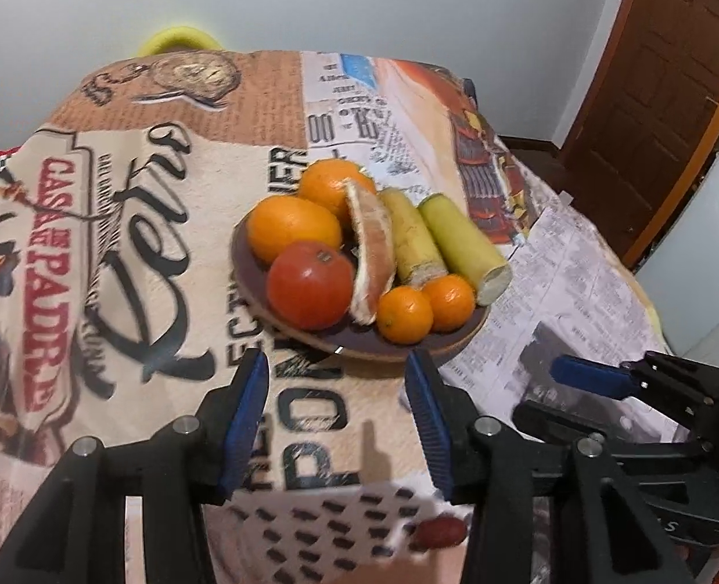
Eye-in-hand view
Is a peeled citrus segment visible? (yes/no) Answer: yes
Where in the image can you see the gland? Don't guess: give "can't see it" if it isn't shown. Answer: can't see it
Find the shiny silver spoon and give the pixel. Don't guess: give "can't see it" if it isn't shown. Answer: can't see it
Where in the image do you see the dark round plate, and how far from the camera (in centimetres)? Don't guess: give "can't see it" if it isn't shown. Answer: (367,348), 19.6 centimetres
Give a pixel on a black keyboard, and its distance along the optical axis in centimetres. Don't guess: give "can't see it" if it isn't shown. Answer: can't see it
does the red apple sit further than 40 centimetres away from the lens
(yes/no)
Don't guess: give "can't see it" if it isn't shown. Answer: no
